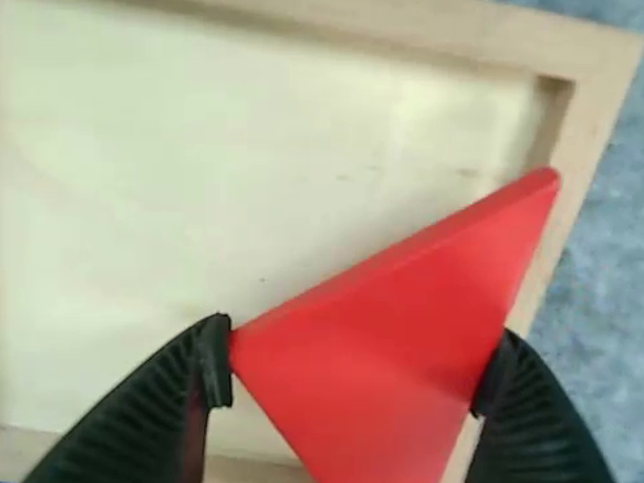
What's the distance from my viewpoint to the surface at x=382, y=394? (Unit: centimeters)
10.8 centimetres.
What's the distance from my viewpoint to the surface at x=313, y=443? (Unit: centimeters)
11.0 centimetres.
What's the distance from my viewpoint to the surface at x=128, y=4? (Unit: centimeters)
10.1 centimetres.
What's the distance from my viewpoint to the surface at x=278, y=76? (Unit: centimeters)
10.6 centimetres.
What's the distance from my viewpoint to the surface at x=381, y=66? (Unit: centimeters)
10.6 centimetres.
